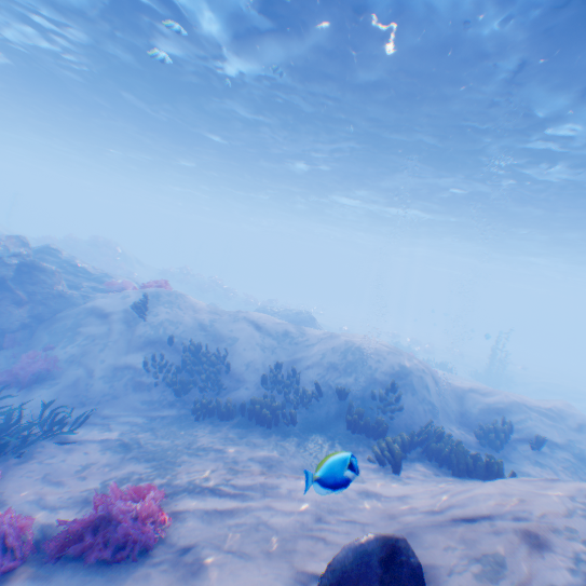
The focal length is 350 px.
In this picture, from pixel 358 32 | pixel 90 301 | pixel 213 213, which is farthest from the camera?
pixel 213 213

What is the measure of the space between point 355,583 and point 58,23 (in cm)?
1980

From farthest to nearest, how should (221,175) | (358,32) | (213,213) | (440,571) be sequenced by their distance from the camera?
(213,213) > (221,175) > (358,32) > (440,571)

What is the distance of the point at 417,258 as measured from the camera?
6731cm

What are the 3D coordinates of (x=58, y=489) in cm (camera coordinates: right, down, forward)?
(-447, 377, 684)

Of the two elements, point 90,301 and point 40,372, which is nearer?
point 40,372

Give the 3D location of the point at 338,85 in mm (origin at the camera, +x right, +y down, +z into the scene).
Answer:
(1823, -8178, 13690)

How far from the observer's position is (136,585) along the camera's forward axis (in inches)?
170

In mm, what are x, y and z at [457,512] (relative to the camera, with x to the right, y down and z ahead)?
(2378, 3170, 4818)

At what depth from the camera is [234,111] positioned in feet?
60.8

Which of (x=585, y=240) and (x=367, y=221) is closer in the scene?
(x=585, y=240)

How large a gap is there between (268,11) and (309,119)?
680cm

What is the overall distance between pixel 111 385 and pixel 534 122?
703 inches

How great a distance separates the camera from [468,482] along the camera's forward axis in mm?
6126

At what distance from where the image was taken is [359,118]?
15884mm

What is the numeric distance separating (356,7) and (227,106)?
10.0m

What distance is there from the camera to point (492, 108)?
12.6m

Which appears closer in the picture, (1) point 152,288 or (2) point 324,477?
(2) point 324,477

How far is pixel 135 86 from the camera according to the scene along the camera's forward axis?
1843cm

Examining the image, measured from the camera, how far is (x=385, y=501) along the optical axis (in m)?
6.04

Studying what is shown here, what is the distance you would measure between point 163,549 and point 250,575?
1.45 meters

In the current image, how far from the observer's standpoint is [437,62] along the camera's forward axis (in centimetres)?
1093

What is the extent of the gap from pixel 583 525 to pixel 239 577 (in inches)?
167
